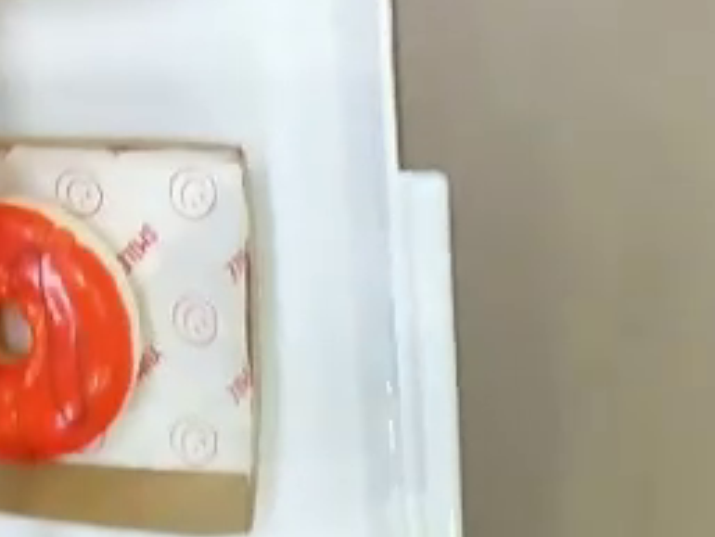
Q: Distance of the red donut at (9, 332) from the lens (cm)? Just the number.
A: 34.3
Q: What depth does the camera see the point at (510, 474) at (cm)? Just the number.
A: 35.0
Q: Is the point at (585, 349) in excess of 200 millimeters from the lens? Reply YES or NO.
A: YES
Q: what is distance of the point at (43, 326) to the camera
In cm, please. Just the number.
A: 32.3
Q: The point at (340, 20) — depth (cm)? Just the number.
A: 32.1
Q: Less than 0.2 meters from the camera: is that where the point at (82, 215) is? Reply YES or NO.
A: NO
